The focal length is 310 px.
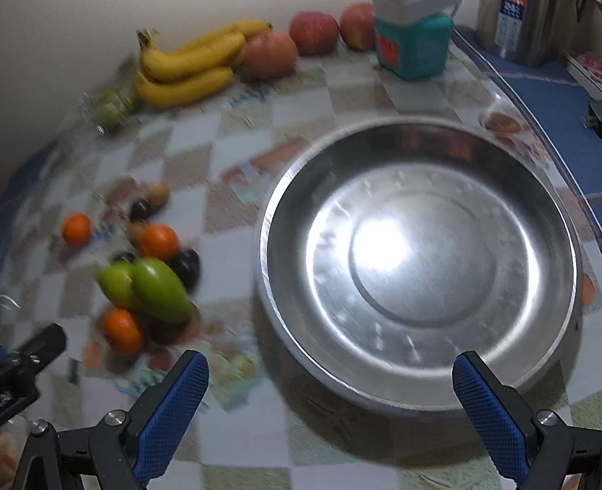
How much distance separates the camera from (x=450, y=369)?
0.551ft

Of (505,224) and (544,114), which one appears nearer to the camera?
(505,224)

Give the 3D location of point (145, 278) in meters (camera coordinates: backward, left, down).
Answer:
(-0.197, 0.112, 0.022)

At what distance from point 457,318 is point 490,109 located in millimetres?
255

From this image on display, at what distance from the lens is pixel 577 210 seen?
7.79 inches

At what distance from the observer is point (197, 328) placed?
220mm

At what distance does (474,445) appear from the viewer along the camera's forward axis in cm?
13.8

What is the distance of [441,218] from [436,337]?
0.10 metres

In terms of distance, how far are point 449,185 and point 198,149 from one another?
0.26 m

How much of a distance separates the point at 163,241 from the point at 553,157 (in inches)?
15.30

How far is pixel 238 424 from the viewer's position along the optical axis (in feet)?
0.59

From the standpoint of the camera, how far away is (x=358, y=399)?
14.4 cm

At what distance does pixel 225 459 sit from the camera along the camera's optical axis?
0.546 feet

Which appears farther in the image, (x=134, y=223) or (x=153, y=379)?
(x=134, y=223)

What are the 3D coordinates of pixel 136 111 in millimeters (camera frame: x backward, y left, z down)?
(-436, 286, -232)

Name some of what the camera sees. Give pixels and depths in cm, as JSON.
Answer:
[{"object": "pan", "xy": [548, 323], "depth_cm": 14.7}]

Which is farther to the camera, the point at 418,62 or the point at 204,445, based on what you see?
the point at 418,62

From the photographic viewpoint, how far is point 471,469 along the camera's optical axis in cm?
13.0
